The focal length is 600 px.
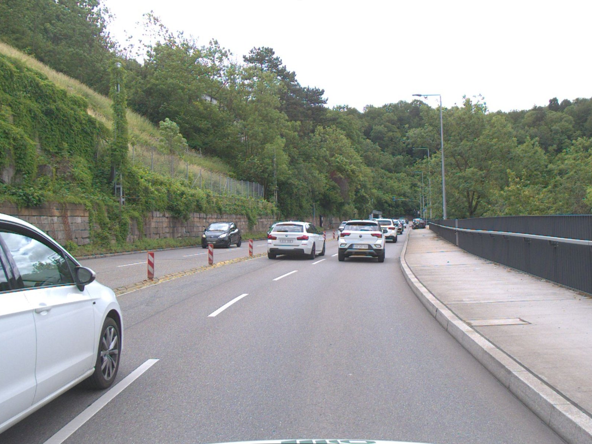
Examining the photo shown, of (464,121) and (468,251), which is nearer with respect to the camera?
(468,251)

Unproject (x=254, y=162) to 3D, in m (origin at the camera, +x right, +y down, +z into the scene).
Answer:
(-4.47, -6.02, 63.33)

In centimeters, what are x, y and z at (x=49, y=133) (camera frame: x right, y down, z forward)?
(-1074, -366, 2599)

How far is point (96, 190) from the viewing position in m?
28.7

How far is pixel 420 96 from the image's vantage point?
44.7 meters

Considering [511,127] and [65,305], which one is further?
[511,127]

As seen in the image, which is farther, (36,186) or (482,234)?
(36,186)

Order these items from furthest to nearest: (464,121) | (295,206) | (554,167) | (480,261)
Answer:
(295,206) → (464,121) → (554,167) → (480,261)

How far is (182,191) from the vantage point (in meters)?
35.0

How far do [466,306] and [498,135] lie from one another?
34.3 meters

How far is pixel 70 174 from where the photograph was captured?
84.7ft

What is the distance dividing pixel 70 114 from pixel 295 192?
123 ft

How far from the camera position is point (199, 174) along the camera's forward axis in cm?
4795

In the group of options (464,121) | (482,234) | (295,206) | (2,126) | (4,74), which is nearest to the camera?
(482,234)

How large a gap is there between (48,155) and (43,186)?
2752 mm

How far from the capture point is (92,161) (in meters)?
29.5

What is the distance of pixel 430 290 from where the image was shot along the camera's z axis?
38.3 feet

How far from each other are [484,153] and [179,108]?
36097 millimetres

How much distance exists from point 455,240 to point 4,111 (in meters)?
22.2

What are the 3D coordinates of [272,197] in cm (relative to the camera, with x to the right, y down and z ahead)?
(-241, -239, 6173)

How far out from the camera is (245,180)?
65042 mm

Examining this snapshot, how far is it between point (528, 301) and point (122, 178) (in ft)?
78.1

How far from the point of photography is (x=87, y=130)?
94.6ft
